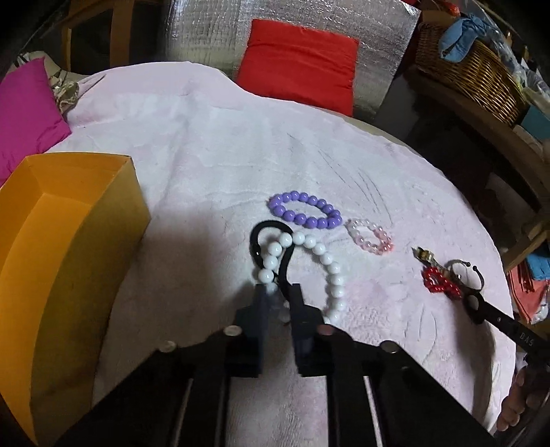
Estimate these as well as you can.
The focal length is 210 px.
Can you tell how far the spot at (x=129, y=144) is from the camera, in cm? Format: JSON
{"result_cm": 22.6}
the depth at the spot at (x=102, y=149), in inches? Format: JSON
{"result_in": 8.4}
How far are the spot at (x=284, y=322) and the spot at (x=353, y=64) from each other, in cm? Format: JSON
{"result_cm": 85.7}
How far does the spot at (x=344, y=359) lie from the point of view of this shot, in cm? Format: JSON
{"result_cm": 6.3}
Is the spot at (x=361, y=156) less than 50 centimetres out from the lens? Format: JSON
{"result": true}
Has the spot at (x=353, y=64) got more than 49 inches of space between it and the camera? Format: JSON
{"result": false}
